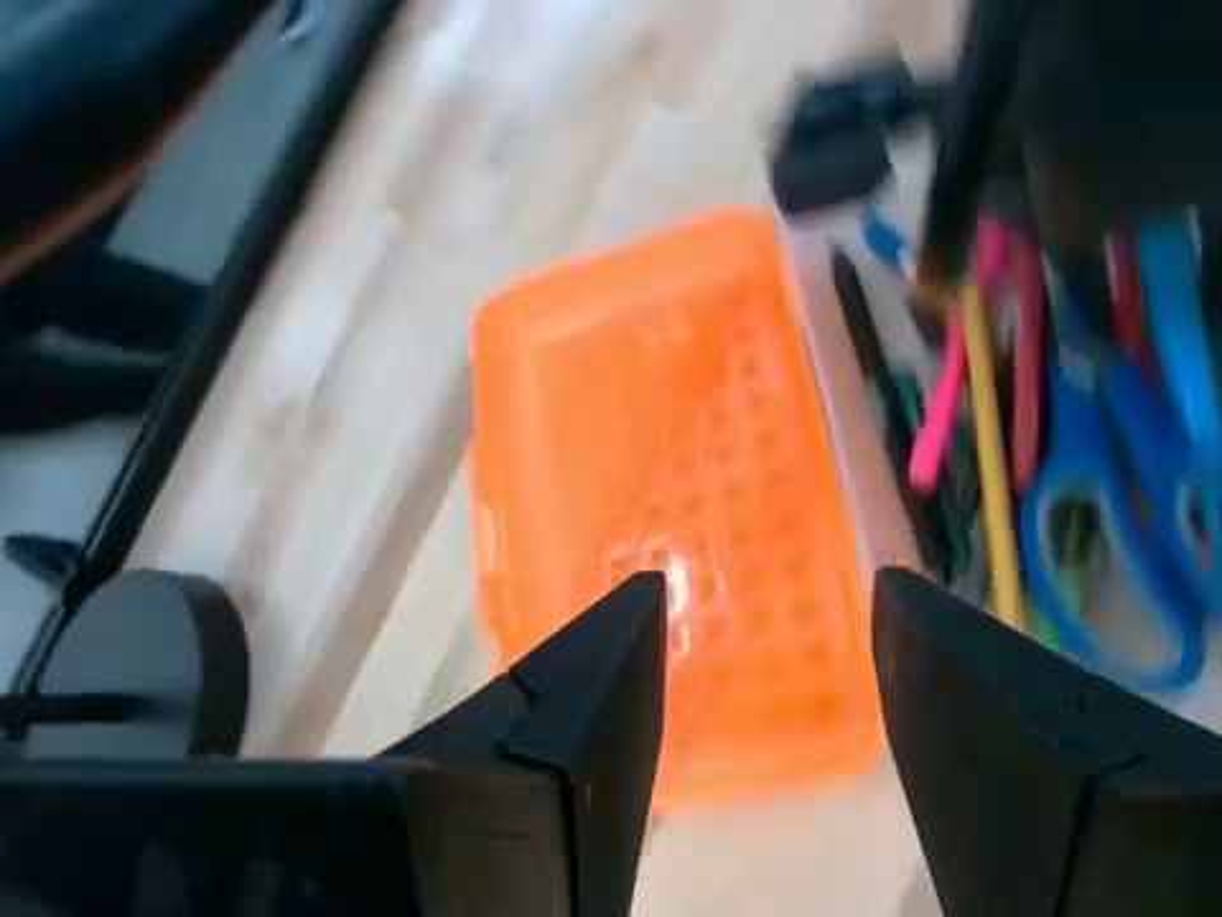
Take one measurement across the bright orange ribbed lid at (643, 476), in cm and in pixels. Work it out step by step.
Actual size ≈ 22.9 cm
Endpoints: (591, 261), (722, 801)
Size in the image = √((722 - 591)² + (801 - 261)²) = 556 px
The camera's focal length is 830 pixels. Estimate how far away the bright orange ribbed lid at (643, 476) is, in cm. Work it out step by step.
Distance = focal length × actual size / size in the image = 830 × 22.9 / 556 = 34.2 cm
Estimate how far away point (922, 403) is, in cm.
30.3
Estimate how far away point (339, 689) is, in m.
0.402
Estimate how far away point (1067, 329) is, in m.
0.264
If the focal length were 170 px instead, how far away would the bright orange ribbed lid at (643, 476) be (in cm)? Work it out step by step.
Distance = focal length × actual size / size in the image = 170 × 22.9 / 556 = 7.0 cm
